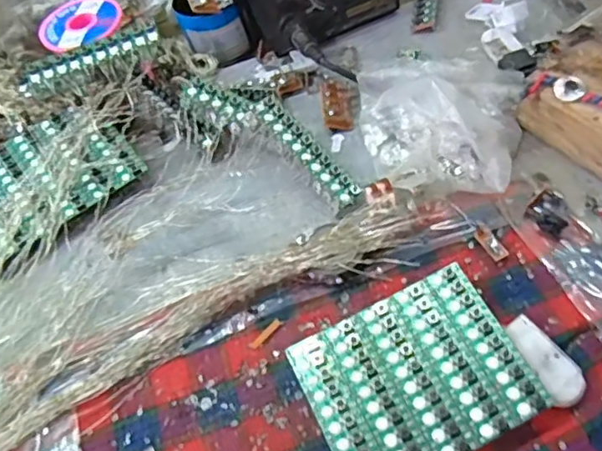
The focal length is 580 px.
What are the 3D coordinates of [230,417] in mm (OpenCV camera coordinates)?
(-38, 106, 323)

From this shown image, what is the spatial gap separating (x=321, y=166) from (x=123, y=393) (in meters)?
0.183

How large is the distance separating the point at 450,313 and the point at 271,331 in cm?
10.6

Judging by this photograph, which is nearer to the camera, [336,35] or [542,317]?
[542,317]

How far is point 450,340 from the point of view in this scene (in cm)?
30.6

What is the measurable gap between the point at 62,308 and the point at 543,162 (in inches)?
12.63

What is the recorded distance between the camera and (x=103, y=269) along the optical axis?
38.8 cm

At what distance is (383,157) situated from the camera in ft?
1.328

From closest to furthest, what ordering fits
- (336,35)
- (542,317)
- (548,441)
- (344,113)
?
(548,441)
(542,317)
(344,113)
(336,35)

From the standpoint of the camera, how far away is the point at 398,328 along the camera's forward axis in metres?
0.316

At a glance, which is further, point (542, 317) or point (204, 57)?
point (204, 57)

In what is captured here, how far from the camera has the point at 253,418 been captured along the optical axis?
12.61 inches

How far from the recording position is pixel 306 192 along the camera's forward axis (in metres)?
0.399

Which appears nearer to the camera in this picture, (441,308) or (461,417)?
(461,417)

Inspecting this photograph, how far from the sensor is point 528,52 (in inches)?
17.06

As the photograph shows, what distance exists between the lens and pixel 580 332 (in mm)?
304

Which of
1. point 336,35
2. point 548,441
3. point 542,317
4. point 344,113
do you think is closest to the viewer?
point 548,441

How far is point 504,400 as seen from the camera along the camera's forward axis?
282mm

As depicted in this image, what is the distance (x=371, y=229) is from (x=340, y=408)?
0.371 feet

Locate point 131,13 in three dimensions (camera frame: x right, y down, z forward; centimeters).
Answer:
(-13.9, -17.7, 52.4)

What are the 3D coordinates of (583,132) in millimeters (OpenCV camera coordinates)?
(177, -58, 352)

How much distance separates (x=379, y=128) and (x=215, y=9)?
16.6 cm
